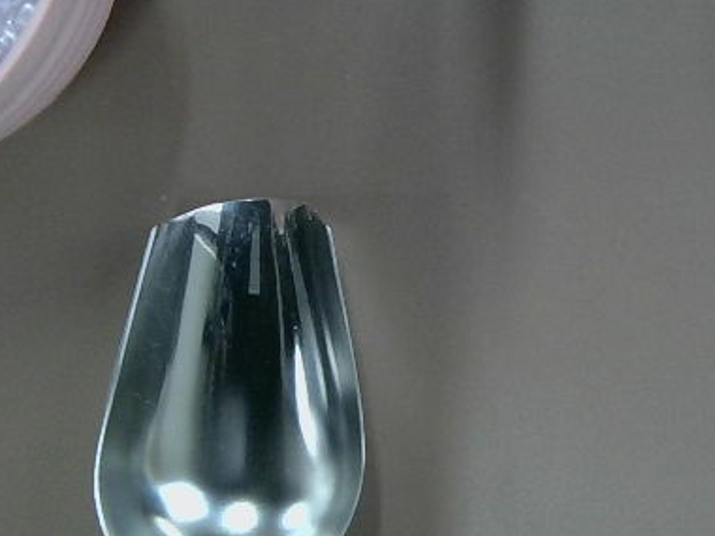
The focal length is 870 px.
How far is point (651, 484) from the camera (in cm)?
34.1
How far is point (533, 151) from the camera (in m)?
0.346
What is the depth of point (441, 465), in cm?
34.5
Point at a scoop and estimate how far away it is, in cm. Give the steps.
Location: (232, 414)
Opposite edges: (105, 409), (364, 466)
Size in pixels = √((364 − 105)² + (466 − 409)²) = 265 px
Actual size ≈ 9.7 cm
Depth = focal length × actual size ÷ size in pixels = 870 × 9.7 ÷ 265 = 31.8 cm
